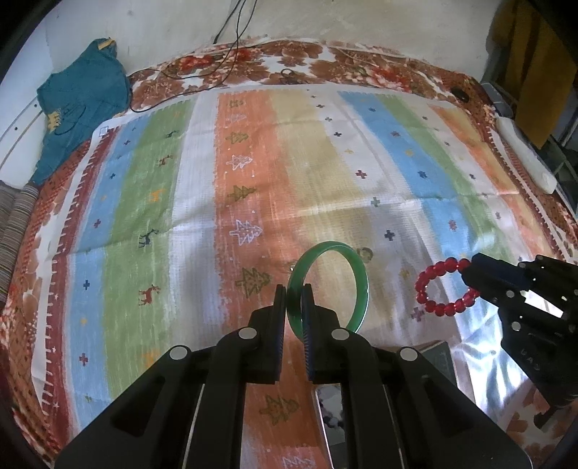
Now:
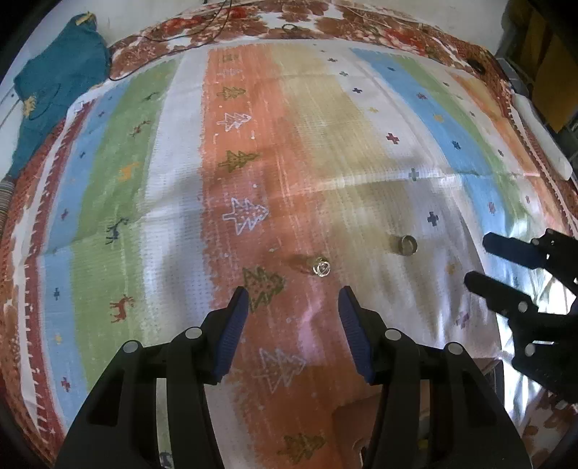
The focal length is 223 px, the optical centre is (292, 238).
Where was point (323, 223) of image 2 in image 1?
[300, 239]
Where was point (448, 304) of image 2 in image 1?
[402, 301]
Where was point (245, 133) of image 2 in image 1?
[247, 172]
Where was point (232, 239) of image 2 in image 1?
[236, 248]
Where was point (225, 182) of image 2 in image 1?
[231, 208]
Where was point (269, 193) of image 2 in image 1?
[263, 218]
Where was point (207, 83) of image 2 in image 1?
[218, 127]
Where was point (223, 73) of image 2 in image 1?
[231, 119]
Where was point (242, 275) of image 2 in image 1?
[242, 272]
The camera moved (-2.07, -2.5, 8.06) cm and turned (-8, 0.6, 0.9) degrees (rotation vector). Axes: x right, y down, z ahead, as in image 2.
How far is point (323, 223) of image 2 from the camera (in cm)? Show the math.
Same point in image 1: (300, 239)
Lens distortion: small
Without the rotation = (300, 239) rotated by (8, -0.6, -0.9) degrees = (297, 208)
Shift in x = 297 − 323 = -26 px
Pixels from centre = 297 − 292 = 5 px
Depth = (focal length × move right − pixels from centre × move ahead) ÷ shift = (223 × (-2.07) − 5 × 8.06) ÷ (-26) = (-461.61 − 40.3) ÷ (-26) = -501.91 ÷ (-26) = 19.3 cm
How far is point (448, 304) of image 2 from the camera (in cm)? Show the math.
Same point in image 1: (402, 301)
Lens distortion: too large to triangulate
Estimated depth ≈ 17.8 cm
